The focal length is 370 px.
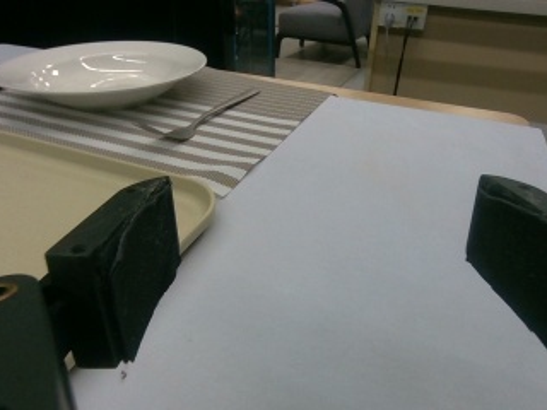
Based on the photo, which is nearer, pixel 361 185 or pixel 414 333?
pixel 414 333

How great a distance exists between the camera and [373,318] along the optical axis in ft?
0.576

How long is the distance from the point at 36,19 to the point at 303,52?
2965 millimetres

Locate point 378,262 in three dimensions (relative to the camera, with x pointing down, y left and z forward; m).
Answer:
(0.032, -0.060, 0.206)

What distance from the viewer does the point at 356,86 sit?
8.863ft

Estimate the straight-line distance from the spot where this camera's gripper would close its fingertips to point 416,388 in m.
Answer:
0.087

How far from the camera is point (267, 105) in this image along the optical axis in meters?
0.412

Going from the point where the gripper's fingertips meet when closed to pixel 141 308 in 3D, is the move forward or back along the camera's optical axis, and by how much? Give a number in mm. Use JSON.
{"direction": "back", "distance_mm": 31}

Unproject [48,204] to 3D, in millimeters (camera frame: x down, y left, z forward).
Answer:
(-1, 145, 249)

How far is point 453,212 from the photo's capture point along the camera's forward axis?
24.4cm

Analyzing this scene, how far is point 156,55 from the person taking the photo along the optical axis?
478 mm

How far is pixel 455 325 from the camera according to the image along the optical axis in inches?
6.72

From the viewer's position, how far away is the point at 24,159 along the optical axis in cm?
29.8

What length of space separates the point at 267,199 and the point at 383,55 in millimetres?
1343

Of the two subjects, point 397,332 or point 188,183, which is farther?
point 188,183

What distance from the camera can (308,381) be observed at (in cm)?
15.0

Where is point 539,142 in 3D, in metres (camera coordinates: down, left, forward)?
(-0.060, -0.254, 0.337)

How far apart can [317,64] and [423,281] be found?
130.63 inches

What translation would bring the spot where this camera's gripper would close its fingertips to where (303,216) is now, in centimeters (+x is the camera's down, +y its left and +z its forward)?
(0.1, -0.4, 13.2)

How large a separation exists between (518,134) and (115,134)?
38.5 cm

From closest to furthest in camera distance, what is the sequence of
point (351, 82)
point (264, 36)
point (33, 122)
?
point (33, 122) < point (264, 36) < point (351, 82)

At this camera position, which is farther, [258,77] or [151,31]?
[151,31]

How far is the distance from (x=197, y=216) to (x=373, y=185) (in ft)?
0.424

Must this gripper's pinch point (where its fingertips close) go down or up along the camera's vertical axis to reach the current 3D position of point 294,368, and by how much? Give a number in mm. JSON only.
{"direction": "down", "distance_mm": 62}

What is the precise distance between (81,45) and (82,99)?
0.563ft

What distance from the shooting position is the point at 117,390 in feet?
0.492

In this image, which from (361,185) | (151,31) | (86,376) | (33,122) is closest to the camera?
(86,376)
